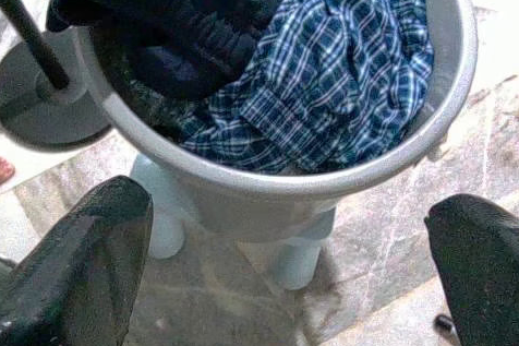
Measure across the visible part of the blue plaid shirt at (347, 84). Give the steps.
Actual size ~ 14.5 cm
Opposite edges: (268, 27), (406, 126)
Size in pixels = sqrt((406 - 268)**2 + (126 - 27)**2) = 170 px
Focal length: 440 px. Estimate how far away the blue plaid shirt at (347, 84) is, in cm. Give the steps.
Depth = focal length * actual size / size in pixels = 440 * 14.5 / 170 = 37.5 cm
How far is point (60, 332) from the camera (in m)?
0.061
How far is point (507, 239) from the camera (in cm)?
7.4
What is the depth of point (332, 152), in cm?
38.6
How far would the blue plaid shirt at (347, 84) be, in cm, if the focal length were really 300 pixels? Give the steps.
Depth = focal length * actual size / size in pixels = 300 * 14.5 / 170 = 25.6 cm
